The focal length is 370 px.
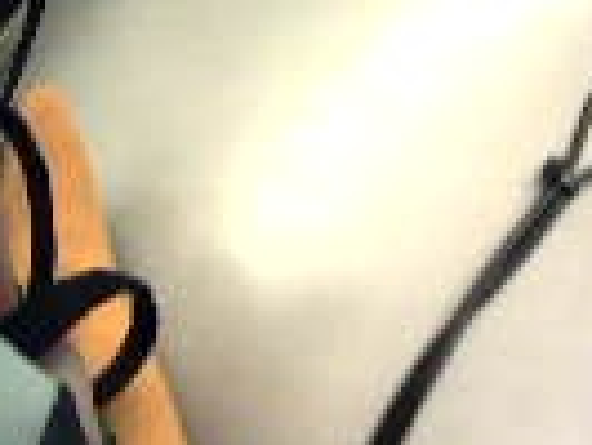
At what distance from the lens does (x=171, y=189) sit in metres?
0.113

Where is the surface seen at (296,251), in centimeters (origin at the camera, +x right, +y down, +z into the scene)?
(0.0, 0.8, 10.9)

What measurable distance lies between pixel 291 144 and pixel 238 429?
85mm

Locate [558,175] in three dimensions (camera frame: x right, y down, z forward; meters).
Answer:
(0.088, -0.022, 0.105)

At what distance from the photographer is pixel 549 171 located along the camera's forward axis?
4.27 inches

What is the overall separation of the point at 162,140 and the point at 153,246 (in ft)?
0.112

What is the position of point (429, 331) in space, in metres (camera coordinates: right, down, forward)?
(0.039, 0.032, 0.100)

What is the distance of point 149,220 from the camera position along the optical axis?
0.110 m

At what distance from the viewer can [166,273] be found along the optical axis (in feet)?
0.348

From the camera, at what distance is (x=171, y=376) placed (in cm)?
9.8

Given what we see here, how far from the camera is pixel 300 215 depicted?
0.111 metres

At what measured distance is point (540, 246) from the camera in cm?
11.0

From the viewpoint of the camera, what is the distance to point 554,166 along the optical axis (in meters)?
0.107

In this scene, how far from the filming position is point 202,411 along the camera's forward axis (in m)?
0.095
